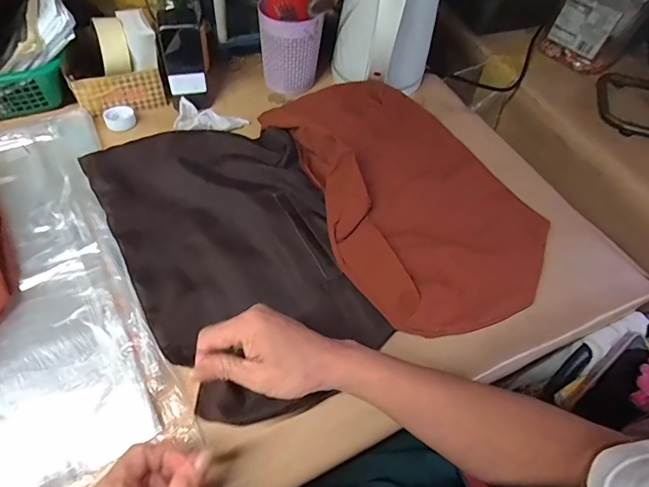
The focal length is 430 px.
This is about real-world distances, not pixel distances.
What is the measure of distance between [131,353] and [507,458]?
344mm

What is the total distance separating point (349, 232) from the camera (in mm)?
503

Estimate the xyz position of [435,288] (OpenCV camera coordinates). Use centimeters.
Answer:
(11.7, 4.9, 46.5)

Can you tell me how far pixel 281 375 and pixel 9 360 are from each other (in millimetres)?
273

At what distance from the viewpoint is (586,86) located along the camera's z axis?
2.692ft

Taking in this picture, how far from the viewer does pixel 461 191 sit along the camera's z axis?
1.809ft

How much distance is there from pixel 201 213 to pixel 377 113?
0.292m

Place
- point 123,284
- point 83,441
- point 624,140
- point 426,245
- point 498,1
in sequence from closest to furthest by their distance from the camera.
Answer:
point 83,441, point 123,284, point 426,245, point 624,140, point 498,1

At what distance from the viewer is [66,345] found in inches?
15.86

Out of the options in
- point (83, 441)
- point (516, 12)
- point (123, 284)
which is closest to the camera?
point (83, 441)

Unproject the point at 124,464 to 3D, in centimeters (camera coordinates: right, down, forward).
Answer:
(-14.3, 15.8, 29.5)

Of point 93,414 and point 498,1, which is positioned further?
point 498,1

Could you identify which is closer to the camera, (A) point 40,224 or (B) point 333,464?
(B) point 333,464

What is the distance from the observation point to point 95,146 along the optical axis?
55.7 centimetres

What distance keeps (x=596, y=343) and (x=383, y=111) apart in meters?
0.403

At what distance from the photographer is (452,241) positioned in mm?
508

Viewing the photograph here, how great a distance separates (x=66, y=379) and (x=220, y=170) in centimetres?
30.1

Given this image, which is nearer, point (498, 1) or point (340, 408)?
point (340, 408)

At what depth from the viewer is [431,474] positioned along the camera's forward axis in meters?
0.444

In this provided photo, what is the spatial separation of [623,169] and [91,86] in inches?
32.03

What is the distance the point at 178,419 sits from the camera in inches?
15.23

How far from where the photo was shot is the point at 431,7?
62.6cm

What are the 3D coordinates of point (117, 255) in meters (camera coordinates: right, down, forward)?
(-0.236, 0.014, 0.469)
